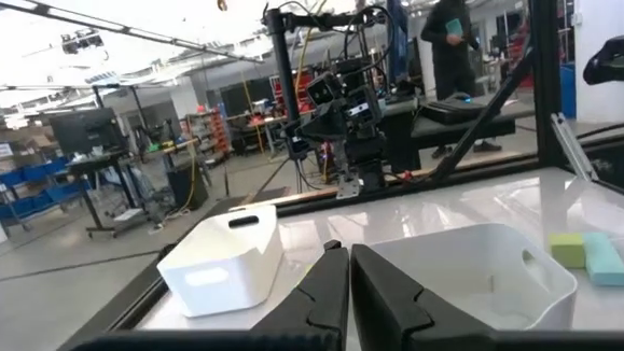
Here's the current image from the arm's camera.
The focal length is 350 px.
To push the small teal block at (608, 272) off the farther of the photo's left and right edges, which side of it do I poke, left or right?
(1) left (2) right
(2)
To extend this photo's scene beyond the yellow-green block at (567, 246), continuing away from the gripper, should I add canvas on the left or right edge?
(1) right (2) left
(1)
